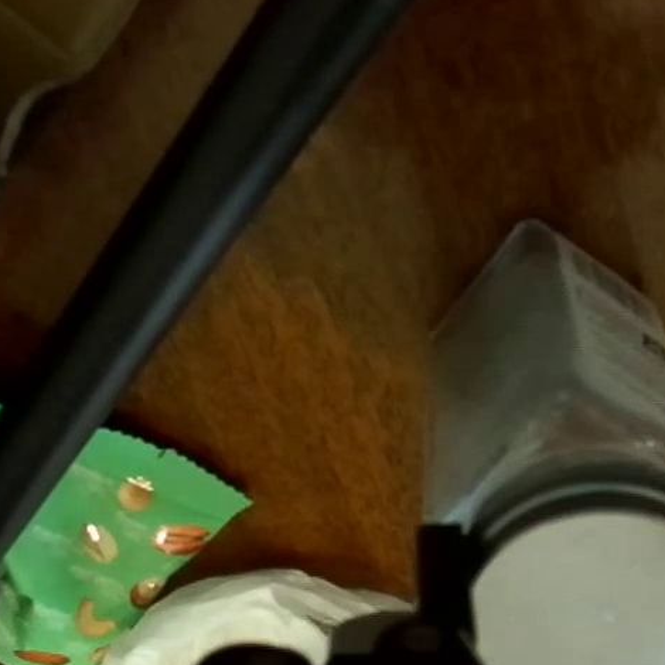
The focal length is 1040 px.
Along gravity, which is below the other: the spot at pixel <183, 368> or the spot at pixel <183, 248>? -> Of the spot at pixel <183, 368> and the spot at pixel <183, 248>, the spot at pixel <183, 368> is lower.
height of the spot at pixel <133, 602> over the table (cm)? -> Measured up from the table, the spot at pixel <133, 602> is at 1.5 cm.
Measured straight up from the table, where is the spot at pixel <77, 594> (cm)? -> Measured up from the table, the spot at pixel <77, 594> is at 2.1 cm.
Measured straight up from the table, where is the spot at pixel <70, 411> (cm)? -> Relative to the table, the height of the spot at pixel <70, 411> is 4.9 cm.
